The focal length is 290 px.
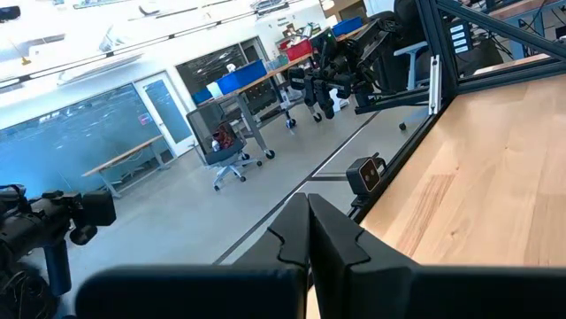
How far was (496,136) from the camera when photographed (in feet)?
1.52

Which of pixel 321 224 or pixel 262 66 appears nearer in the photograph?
pixel 321 224

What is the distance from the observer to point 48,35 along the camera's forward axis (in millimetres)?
3977

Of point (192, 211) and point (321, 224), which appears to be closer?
point (321, 224)

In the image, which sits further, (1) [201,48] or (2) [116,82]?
(1) [201,48]

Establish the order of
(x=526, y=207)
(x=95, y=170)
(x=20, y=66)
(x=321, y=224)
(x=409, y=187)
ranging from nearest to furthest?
1. (x=321, y=224)
2. (x=526, y=207)
3. (x=409, y=187)
4. (x=20, y=66)
5. (x=95, y=170)

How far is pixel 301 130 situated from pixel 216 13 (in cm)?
287.0

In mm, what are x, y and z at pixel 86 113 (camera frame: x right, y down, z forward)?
(-3195, -708, 4658)

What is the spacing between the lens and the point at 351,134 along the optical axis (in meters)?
3.40

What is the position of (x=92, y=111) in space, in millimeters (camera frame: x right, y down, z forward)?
(-3122, -758, 4702)

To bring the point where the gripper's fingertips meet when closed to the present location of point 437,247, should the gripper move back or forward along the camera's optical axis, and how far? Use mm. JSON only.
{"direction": "forward", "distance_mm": 207}

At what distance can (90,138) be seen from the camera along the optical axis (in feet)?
15.38

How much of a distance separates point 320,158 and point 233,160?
44.77 inches

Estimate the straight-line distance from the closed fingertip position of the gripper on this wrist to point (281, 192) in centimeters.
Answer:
265.5

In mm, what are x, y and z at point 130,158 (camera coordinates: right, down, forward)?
(-2644, 14, 4998)

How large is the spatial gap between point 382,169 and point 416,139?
0.12m

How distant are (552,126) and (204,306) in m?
0.57

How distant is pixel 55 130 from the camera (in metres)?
4.44

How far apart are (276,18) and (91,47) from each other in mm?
3226

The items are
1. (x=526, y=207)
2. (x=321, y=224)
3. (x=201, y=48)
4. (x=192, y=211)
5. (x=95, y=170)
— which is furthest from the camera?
(x=201, y=48)

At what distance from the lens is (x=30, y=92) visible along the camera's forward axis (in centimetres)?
428.4

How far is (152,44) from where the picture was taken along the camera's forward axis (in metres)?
4.94

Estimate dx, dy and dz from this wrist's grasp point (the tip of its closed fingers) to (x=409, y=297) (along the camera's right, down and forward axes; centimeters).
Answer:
(0.6, 0.0, -7.2)

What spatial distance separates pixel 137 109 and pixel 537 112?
5.50m

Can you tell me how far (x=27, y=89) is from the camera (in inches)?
165.41

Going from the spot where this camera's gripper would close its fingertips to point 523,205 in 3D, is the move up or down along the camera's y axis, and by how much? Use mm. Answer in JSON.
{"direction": "down", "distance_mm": 35}

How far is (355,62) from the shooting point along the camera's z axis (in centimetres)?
84.3
